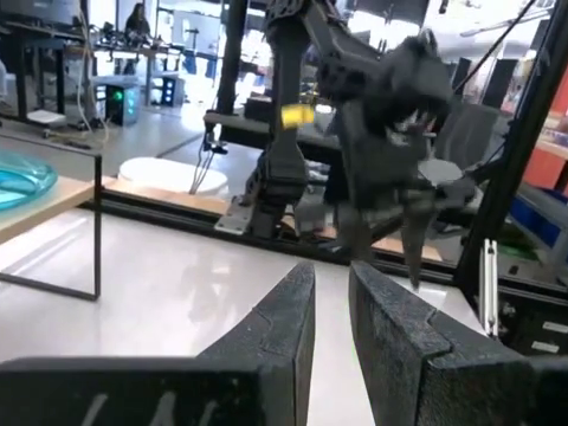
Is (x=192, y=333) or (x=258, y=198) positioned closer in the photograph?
(x=192, y=333)

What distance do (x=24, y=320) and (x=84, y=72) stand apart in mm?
4028

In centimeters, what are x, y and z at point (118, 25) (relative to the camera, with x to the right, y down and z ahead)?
(-170.3, -193.8, 401.2)

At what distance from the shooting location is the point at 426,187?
1.160ft

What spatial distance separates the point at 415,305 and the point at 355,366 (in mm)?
398

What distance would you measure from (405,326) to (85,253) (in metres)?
0.567

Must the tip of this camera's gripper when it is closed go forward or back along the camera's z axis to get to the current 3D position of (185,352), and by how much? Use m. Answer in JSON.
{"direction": "forward", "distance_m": 0.302}

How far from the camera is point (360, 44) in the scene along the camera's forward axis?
43.7cm

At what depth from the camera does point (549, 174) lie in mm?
2554

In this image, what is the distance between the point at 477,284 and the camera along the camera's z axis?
2.029 feet

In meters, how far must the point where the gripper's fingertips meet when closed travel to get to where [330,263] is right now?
0.556

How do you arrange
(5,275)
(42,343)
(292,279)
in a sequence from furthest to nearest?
(5,275) > (42,343) > (292,279)

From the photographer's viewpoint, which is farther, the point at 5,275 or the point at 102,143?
the point at 102,143

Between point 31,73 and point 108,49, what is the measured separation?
0.785m

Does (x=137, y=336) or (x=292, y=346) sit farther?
(x=137, y=336)

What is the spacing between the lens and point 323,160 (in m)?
0.923

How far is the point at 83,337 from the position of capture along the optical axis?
404 mm

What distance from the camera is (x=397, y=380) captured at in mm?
68

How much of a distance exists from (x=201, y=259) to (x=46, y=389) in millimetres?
565

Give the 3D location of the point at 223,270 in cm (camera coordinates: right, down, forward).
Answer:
(-9.0, 8.6, 57.5)

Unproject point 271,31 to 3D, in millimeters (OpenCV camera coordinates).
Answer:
(-18, -276, 585)

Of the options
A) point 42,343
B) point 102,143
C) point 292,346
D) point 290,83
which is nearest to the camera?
point 292,346

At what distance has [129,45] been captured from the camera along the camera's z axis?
411.0 centimetres

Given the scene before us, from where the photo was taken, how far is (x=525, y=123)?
1.786ft

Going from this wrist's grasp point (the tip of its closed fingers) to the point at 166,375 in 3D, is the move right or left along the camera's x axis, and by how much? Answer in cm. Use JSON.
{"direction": "left", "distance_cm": 2.5}

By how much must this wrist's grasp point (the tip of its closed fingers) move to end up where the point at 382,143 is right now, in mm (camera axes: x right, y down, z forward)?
(78, -84, 244)

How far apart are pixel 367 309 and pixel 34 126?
4.026 metres
